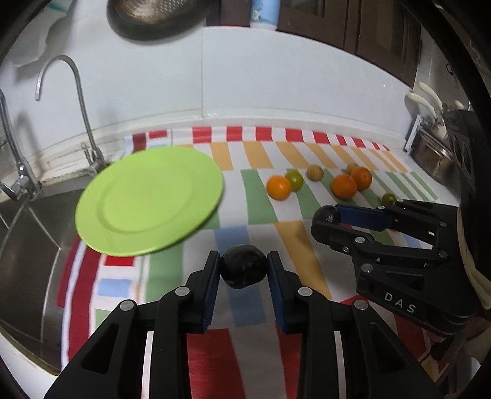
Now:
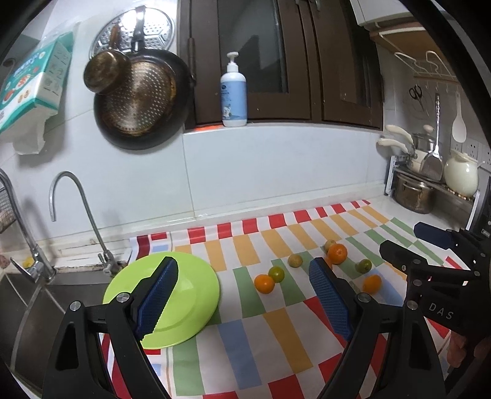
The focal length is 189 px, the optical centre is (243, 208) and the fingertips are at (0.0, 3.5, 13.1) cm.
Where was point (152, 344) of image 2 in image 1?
[123, 248]
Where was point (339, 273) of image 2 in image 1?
[360, 200]
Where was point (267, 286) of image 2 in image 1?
[282, 190]
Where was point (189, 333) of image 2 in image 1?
[175, 235]
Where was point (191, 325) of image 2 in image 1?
[180, 225]
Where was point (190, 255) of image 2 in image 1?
[191, 149]
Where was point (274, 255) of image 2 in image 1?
[289, 165]
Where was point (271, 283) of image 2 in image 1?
[287, 188]
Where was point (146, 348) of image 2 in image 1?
[115, 255]
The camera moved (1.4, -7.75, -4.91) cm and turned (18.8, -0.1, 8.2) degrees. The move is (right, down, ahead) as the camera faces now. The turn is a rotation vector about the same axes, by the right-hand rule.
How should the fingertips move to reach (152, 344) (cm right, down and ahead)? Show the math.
In image 1: (123, 248)
Lens distortion: too large to triangulate
Estimated depth: about 18.5 cm
Right of the camera: about -12.4 cm
Down from the camera: about 18.4 cm
From the fingertips = (right, down, depth) - fingertips = (-12.4, 18.4, 18.5) - (0.0, 3.5, 13.1) = (-12.4, 14.9, 5.4) cm
Is that point where the fingertips would close? no
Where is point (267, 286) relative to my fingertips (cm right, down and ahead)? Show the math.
In image 1: (282, 190)
Lens distortion: too large to triangulate
Estimated depth: about 28.2 cm
Right of the camera: about 3.8 cm
Down from the camera: about 12.4 cm
From the fingertips = (right, down, depth) - fingertips = (3.8, 12.4, 28.2) - (0.0, 3.5, 13.1) = (3.8, 8.9, 15.1) cm
Is that point where the fingertips would close? no
